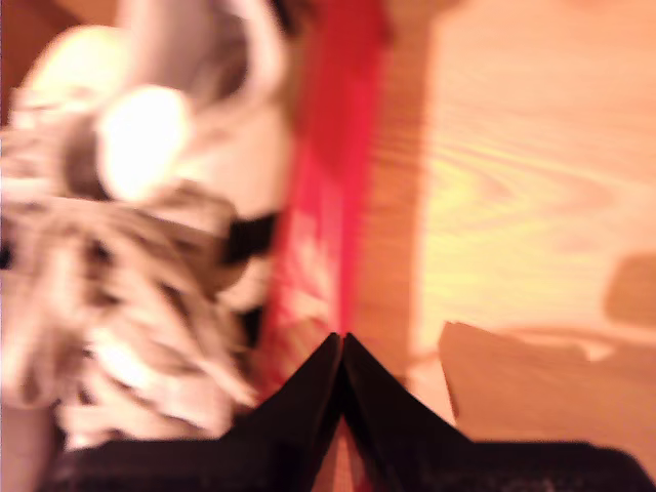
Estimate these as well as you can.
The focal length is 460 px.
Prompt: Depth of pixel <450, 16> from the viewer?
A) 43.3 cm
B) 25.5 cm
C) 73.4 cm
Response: B) 25.5 cm

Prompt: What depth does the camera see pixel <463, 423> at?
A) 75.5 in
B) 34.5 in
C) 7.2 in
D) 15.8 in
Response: C) 7.2 in

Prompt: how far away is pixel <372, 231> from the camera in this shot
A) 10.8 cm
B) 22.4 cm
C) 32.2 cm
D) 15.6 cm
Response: B) 22.4 cm

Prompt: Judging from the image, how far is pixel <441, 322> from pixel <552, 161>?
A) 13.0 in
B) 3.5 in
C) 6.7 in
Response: B) 3.5 in

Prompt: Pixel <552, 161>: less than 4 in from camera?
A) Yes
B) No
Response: B) No

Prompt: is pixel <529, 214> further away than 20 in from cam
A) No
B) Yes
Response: A) No

